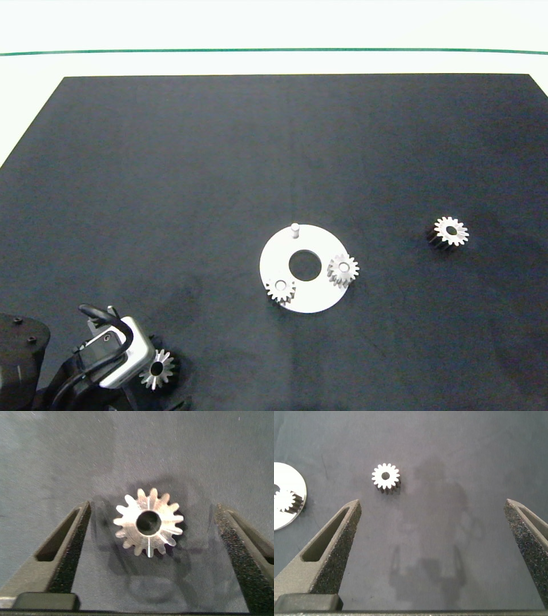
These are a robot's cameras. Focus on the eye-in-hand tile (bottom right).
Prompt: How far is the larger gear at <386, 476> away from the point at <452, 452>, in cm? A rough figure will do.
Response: Roughly 15 cm.

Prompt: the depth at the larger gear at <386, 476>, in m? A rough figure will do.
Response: Roughly 0.35 m.

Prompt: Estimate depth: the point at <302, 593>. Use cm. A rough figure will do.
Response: Roughly 7 cm.

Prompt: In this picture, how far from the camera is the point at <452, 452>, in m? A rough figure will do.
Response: Roughly 0.38 m.

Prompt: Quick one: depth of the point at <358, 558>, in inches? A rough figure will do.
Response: Roughly 13 in.

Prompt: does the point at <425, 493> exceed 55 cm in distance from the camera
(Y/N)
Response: N.

